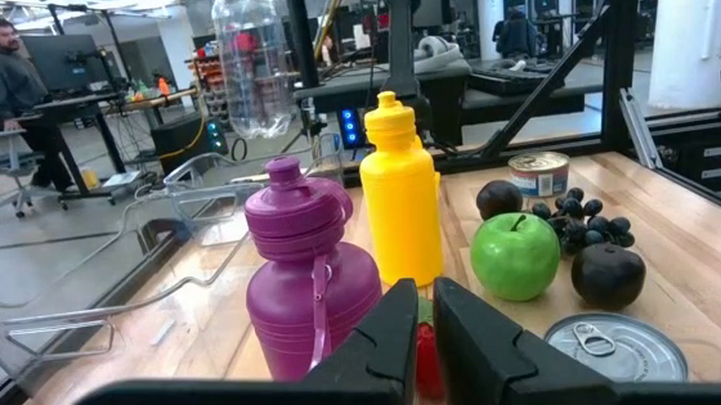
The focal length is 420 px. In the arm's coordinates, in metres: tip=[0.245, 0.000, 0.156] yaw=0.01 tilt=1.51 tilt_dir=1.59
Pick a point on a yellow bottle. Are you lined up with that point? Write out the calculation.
Yellow bottle: pixel (401, 189)
Going straight down, the gripper lands: below the image
Gap right in the image ≈ -0.010 m
Gap up in the image ≈ 0.276 m
Image right, in the arm's axes = (cos(yaw), sin(yaw)) = (cos(0.01), sin(0.01)) = (1.000, 0.010)
Image up, in the arm's axes = (-sin(yaw), cos(yaw)) = (-0.010, 1.000)
Move = gap right · image right + gap up · image up = -0.010 · (1.000, 0.010) + 0.276 · (-0.010, 1.000) = (-0.013, 0.276) m
New position = tip + move = (0.245, 0.000) + (-0.013, 0.276) = (0.232, 0.276) m
Length of the move = √((-0.013)² + 0.276²) = 0.276 m
Lined up (within 0.02 m)? 0.276 ≥ 0.02, so no
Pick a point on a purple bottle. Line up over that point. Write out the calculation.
Purple bottle: pixel (309, 274)
Going straight down, the gripper lands: below the image
Gap right in the image ≈ -0.054 m
Gap up in the image ≈ 0.080 m
Image right, in the arm's axes = (cos(yaw), sin(yaw)) = (cos(0.01), sin(0.01)) = (1.000, 0.010)
Image up, in the arm's axes = (-sin(yaw), cos(yaw)) = (-0.010, 1.000)
Move = gap right · image right + gap up · image up = -0.054 · (1.000, 0.010) + 0.080 · (-0.010, 1.000) = (-0.055, 0.079) m
New position = tip + move = (0.245, 0.000) + (-0.055, 0.079) = (0.190, 0.079) m
Length of the move = √((-0.055)² + 0.079²) = 0.096 m
Lined up before the move (within 0.02 m)? 0.096 ≥ 0.02, so no
